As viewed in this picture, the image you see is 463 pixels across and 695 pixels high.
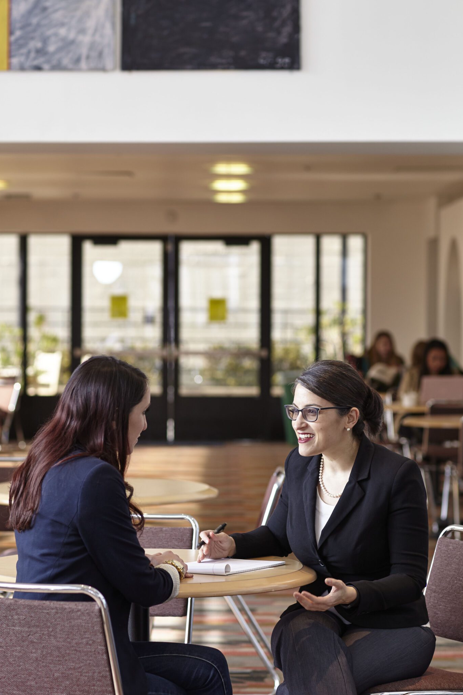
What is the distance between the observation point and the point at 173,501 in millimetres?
4012

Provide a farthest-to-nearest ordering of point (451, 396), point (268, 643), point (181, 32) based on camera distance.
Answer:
1. point (451, 396)
2. point (181, 32)
3. point (268, 643)

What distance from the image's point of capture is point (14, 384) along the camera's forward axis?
10.0m

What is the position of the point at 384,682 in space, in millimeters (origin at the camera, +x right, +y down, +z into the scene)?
(403, 881, 2616)

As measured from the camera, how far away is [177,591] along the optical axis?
2.38 m

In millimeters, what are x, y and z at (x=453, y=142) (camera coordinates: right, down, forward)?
(1552, -1435, 6993)

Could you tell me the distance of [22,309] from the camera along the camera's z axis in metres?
14.3

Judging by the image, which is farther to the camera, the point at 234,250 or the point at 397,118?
the point at 234,250

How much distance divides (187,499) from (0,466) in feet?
4.96

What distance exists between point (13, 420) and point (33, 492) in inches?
473

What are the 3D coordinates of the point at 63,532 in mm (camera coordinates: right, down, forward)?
(-380, 417, 2233)

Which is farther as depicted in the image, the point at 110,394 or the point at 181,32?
the point at 181,32

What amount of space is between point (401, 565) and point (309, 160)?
7680 mm

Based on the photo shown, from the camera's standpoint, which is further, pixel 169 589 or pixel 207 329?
pixel 207 329

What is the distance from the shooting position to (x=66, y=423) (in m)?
2.37

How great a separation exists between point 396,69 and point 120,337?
26.7 ft

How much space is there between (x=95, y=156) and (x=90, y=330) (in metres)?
4.85

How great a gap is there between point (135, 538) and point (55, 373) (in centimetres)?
1223

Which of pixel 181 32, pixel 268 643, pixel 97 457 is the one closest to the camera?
pixel 97 457

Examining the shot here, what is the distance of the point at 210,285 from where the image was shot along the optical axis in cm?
1443

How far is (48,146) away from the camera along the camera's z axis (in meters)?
7.16

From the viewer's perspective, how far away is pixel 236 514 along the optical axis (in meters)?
8.27

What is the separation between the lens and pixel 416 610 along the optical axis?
2748 millimetres
